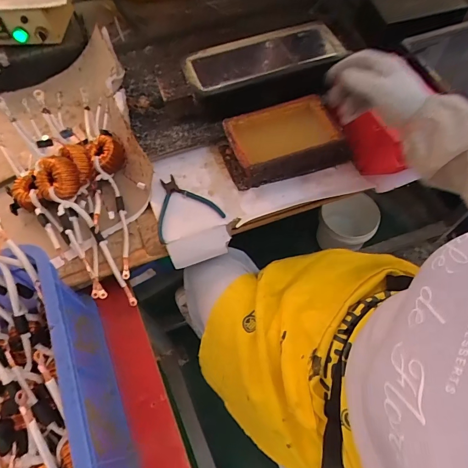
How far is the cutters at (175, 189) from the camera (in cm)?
66.8
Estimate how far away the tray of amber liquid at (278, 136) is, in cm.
67.9
